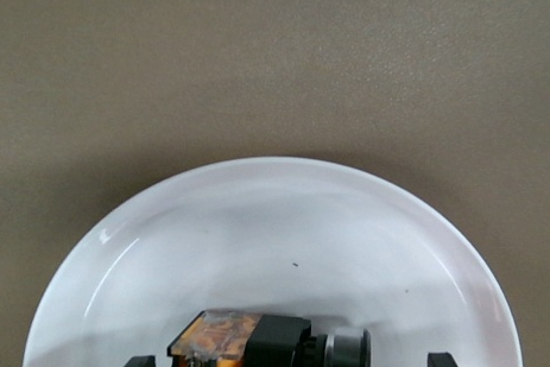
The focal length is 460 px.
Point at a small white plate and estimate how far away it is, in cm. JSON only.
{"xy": [321, 241], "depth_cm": 17.8}
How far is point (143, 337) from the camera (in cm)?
18.0
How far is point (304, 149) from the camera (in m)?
0.176
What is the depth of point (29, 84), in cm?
16.8
